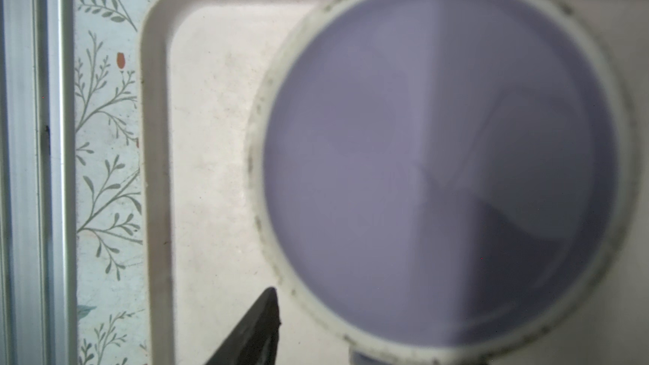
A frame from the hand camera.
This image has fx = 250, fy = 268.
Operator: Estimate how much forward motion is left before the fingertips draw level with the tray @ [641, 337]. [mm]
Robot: 15
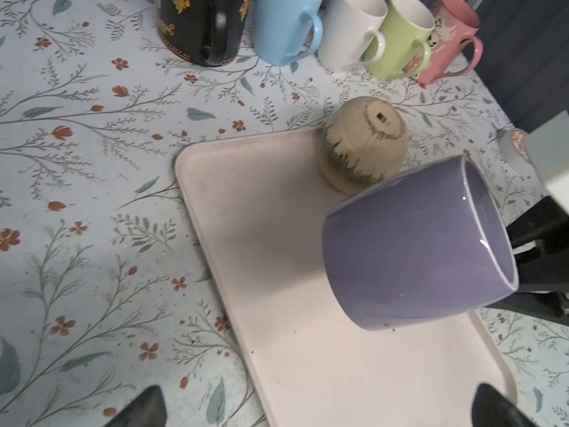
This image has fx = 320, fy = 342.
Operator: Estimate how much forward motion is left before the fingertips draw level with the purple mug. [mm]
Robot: 70
